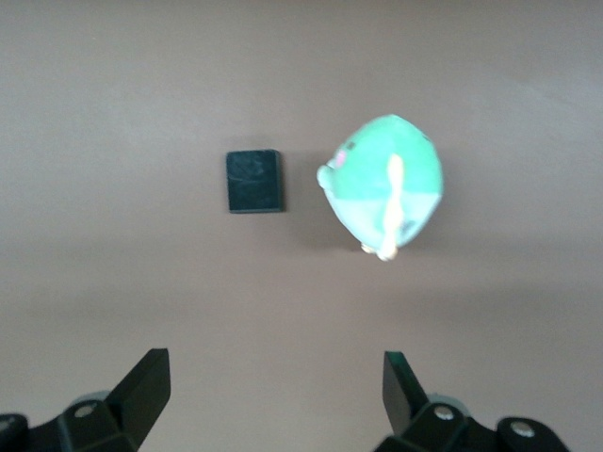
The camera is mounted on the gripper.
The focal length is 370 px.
(1) how far is the plush at (386, 185) in front of gripper along the direction its pointing
Use millimetres. A rough figure will do. Answer in JSON.
Solution: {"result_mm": 169}
(2) sideways + vertical offset from gripper axis to the plush at (386, 185)
Use millimetres. A rough figure will do. Answer in JSON. Count right and down as positive.
Solution: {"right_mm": 86, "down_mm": -78}
